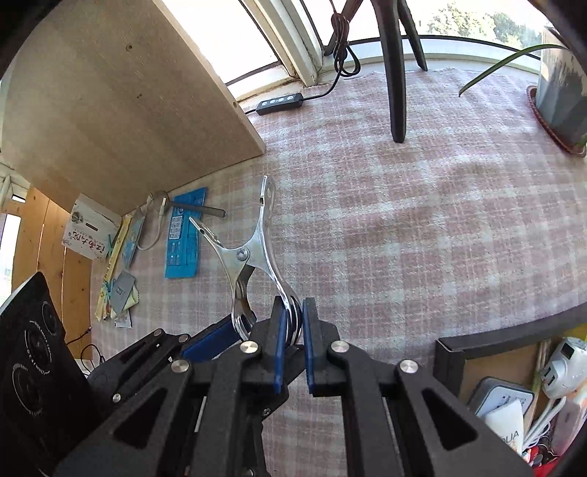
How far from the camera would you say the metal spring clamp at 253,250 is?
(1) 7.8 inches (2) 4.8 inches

2

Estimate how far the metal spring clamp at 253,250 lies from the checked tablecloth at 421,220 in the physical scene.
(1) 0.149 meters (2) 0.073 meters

1

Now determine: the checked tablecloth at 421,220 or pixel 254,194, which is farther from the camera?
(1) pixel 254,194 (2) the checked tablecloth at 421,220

1

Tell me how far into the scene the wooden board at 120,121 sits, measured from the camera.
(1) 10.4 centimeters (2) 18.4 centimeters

2

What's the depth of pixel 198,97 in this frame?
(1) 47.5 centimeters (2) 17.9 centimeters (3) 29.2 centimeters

2

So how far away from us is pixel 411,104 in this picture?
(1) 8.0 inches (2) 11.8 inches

1

